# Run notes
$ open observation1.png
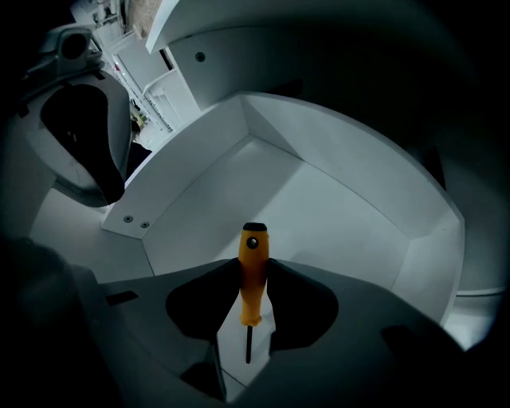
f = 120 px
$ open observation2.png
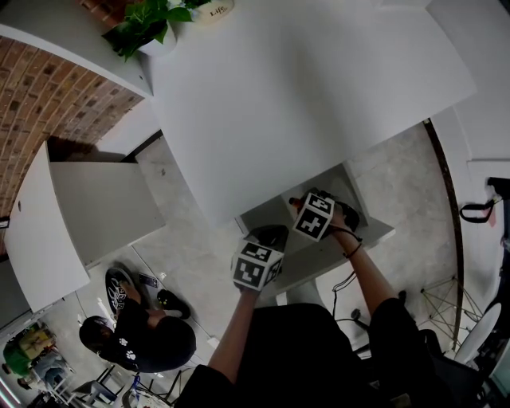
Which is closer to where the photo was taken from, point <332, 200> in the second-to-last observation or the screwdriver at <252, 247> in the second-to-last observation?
Closer: the screwdriver at <252, 247> in the second-to-last observation

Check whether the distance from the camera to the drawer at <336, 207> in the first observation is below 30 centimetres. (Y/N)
Y

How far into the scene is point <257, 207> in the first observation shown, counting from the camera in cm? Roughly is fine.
Point <257, 207> in the first observation shown sits about 15 centimetres away.

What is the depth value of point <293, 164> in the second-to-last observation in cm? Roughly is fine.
I'd estimate 17 centimetres.

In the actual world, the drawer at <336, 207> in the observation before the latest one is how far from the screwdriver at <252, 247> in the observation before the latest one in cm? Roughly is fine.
Around 11 centimetres, point to point.

